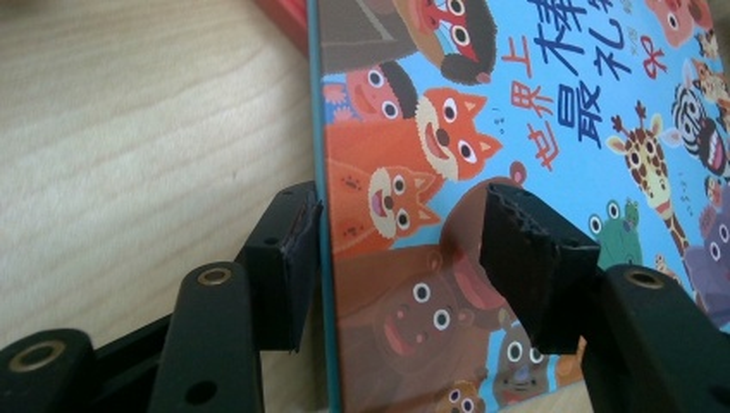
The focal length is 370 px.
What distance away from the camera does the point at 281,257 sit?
6.8 centimetres

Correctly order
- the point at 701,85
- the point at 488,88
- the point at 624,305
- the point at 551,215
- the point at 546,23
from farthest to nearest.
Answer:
the point at 701,85
the point at 546,23
the point at 488,88
the point at 551,215
the point at 624,305

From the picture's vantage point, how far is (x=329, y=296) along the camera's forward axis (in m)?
0.093

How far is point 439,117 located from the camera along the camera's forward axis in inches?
4.65

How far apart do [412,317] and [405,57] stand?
0.252 feet

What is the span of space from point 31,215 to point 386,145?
0.086 meters

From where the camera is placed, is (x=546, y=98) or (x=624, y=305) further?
(x=546, y=98)

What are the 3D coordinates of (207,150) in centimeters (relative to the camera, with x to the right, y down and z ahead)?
(-4.3, -1.5, 10.3)

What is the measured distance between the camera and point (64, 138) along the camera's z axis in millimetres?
89

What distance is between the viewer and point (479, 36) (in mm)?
136

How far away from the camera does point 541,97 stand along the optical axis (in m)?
0.153

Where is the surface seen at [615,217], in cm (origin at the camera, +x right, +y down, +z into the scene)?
(11.3, 0.5, 16.5)

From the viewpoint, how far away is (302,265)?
3.04 inches

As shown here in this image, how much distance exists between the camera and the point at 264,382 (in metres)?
0.099

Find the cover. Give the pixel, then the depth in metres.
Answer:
(553, 129), 0.153 metres

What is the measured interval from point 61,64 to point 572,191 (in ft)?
0.573

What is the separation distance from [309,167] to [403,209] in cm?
3.0

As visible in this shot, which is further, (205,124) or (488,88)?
(488,88)
